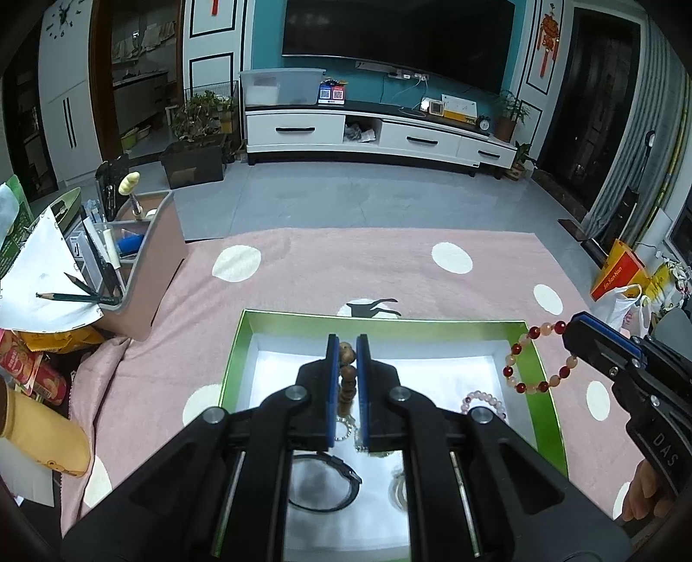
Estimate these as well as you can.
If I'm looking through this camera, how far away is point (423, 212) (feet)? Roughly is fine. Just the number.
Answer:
5
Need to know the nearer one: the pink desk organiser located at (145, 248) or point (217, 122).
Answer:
pink desk organiser located at (145, 248)
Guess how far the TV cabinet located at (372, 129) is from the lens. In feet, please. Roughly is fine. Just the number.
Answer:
5
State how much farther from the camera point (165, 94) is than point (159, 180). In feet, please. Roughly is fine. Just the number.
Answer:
3
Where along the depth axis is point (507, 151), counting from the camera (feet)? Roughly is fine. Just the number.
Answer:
6
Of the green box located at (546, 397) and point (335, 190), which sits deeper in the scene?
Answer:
point (335, 190)
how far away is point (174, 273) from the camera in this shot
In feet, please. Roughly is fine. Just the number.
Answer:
1
